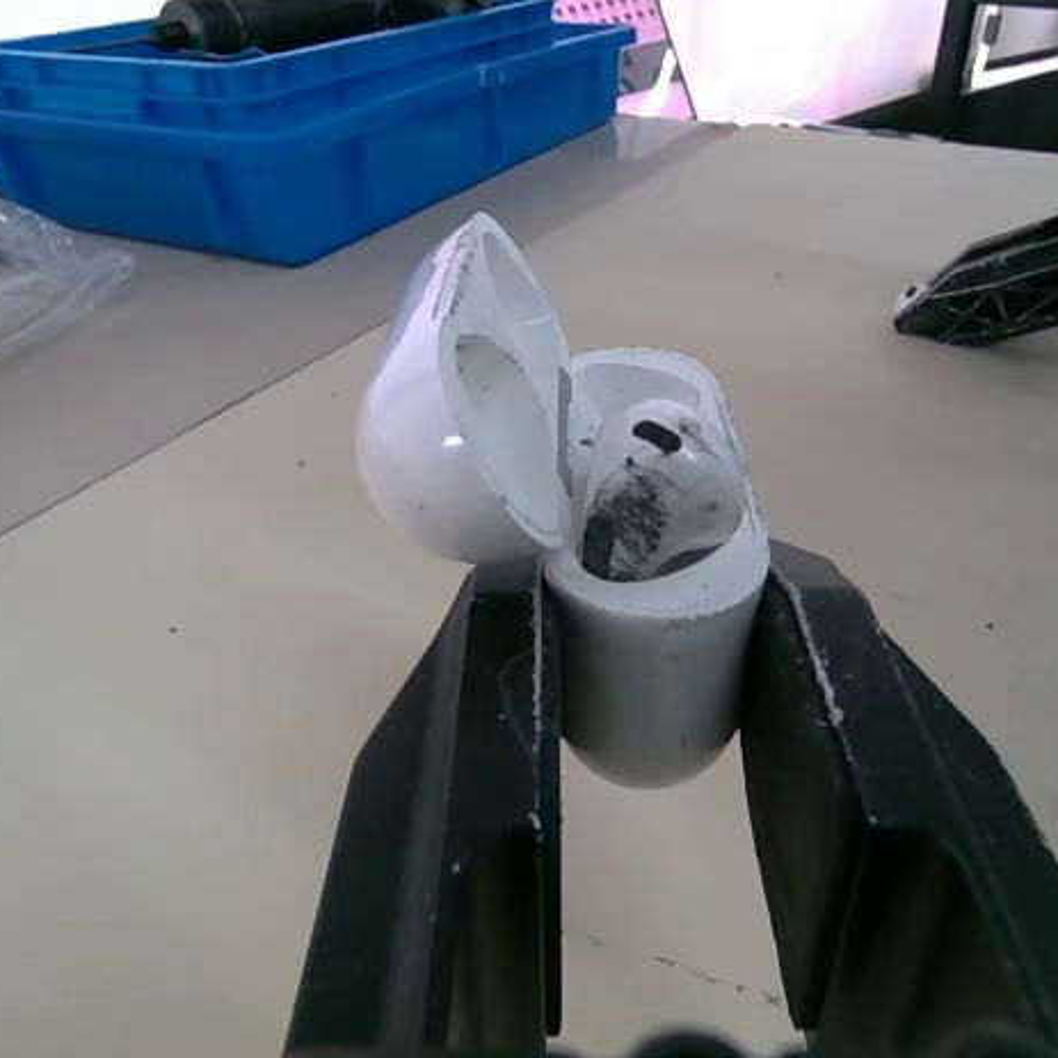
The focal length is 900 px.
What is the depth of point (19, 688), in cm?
18.3
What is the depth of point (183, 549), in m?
0.223
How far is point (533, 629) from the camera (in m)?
0.070
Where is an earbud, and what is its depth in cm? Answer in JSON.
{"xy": [663, 503], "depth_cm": 7.5}
